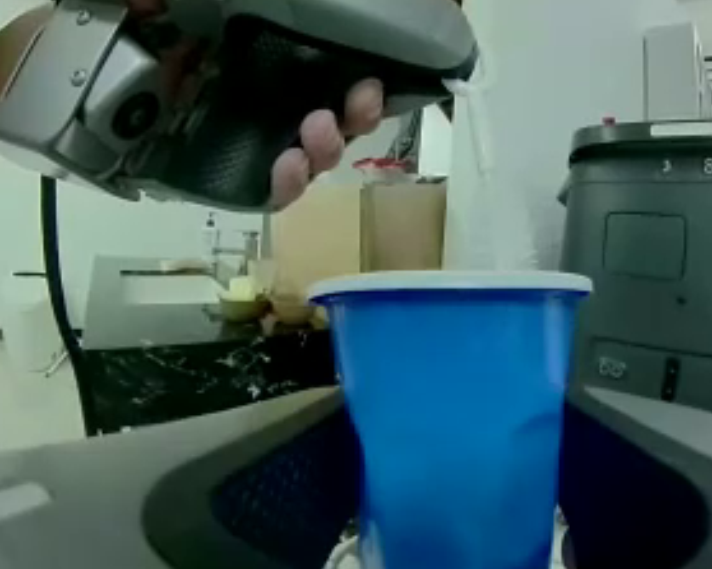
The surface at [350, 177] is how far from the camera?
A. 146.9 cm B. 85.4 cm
B
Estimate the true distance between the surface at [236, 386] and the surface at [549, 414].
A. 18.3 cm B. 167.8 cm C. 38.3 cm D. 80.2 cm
D
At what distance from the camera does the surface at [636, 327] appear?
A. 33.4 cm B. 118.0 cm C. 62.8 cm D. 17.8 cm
C
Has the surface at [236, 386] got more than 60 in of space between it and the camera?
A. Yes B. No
B
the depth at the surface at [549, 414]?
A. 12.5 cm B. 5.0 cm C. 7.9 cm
C
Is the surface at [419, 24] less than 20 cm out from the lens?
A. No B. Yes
B
